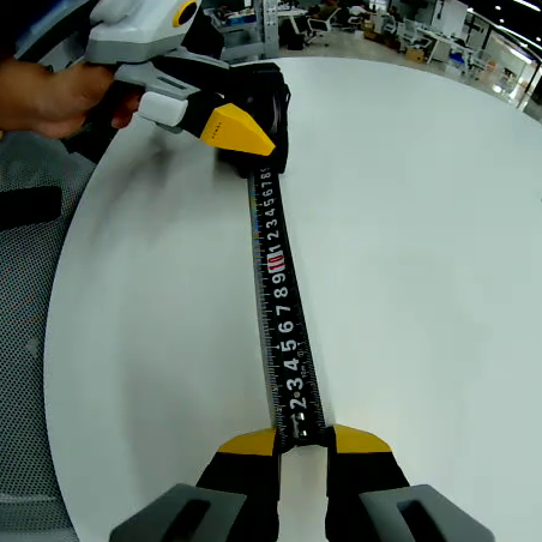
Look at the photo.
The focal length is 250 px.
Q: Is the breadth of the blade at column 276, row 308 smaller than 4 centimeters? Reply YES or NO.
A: YES
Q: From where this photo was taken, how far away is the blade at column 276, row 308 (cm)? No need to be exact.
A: 13 centimeters
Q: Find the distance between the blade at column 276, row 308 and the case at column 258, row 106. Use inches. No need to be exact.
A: 6 inches
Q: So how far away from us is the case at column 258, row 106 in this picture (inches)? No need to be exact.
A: 6 inches
